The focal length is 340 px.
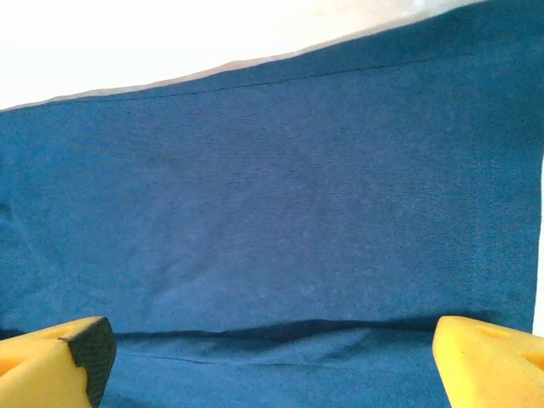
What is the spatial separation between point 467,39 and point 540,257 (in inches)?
3.93

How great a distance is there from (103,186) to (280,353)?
0.532 feet

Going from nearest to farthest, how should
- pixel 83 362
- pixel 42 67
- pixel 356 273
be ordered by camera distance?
1. pixel 83 362
2. pixel 356 273
3. pixel 42 67

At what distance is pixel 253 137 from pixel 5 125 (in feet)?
0.660

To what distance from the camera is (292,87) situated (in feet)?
0.562

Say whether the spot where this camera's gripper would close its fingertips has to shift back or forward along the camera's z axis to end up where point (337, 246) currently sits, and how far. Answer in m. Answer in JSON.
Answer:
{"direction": "forward", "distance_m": 0.086}

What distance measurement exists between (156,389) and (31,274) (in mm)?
143

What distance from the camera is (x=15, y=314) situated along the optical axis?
0.297m

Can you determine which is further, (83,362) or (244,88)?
(244,88)

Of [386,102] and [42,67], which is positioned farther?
[42,67]

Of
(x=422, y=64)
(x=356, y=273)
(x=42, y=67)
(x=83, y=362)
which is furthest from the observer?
(x=42, y=67)

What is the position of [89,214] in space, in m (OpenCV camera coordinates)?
(-0.132, 0.005, 0.241)

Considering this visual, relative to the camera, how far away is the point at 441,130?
5.92 inches

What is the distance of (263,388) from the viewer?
0.212 meters

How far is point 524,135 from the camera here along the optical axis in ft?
0.458

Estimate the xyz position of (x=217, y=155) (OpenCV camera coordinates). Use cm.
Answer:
(-3.2, -3.0, 19.5)

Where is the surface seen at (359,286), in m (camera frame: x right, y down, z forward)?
(0.047, 0.042, 0.178)

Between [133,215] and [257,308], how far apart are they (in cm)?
10.5

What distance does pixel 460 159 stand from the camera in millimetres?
150

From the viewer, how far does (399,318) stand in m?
0.173

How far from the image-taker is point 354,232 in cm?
17.4

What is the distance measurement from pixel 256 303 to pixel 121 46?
180 mm

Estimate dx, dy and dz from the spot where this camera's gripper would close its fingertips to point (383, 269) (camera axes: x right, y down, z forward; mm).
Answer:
(57, -3, 79)

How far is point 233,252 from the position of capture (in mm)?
203

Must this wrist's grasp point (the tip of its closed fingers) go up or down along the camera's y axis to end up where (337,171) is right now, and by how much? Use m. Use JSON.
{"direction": "up", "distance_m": 0.054}

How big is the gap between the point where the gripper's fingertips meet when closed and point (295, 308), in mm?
105

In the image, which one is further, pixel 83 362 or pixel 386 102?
pixel 386 102
